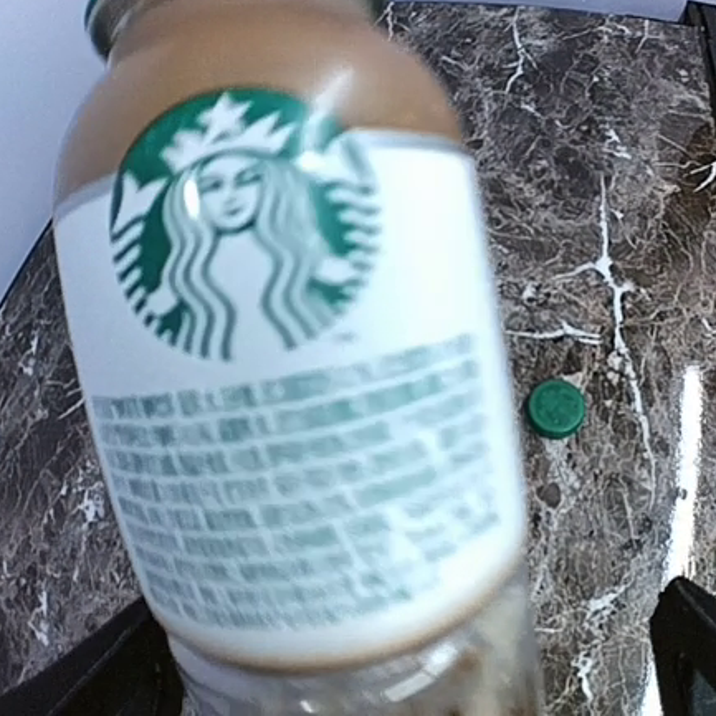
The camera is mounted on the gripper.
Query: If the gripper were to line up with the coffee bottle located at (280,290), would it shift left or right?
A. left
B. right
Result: A
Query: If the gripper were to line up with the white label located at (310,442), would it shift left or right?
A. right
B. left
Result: B
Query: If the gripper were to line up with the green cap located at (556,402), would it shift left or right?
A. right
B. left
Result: A
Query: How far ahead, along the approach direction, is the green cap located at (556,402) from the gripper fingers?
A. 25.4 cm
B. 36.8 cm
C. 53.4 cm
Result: A
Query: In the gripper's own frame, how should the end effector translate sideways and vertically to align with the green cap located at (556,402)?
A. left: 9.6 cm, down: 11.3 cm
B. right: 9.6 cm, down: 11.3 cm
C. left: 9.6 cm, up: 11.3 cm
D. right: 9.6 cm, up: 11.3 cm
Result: B
